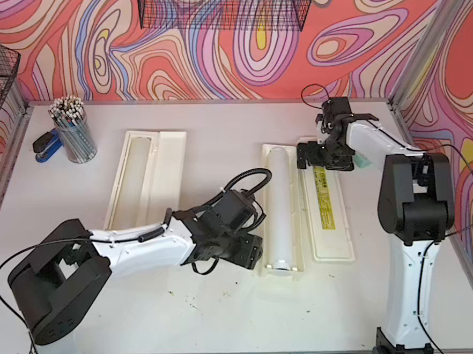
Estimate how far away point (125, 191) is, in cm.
95.0
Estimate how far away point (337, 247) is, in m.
0.901
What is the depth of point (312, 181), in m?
0.990
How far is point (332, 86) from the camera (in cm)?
123.6
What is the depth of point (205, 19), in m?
1.063
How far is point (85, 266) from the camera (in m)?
0.501
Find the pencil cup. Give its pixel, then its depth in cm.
(67, 112), 95.0 cm
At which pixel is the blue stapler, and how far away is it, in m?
(45, 146), 1.071 m
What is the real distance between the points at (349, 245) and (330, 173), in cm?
18.5
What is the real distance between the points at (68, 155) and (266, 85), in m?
0.629
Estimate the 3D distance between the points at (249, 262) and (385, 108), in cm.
75.1
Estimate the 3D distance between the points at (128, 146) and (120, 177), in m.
0.098
